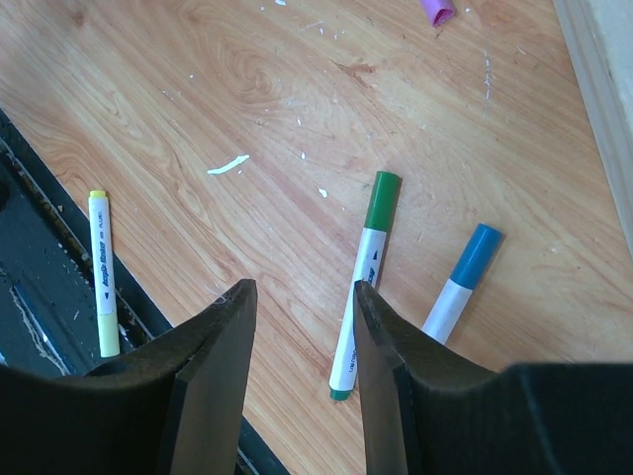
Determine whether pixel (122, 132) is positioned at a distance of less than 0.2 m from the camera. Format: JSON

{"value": false}

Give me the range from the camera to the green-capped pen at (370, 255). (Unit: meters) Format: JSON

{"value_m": 0.220}

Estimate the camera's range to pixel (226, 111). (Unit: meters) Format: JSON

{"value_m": 0.277}

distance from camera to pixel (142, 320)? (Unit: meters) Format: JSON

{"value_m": 0.309}

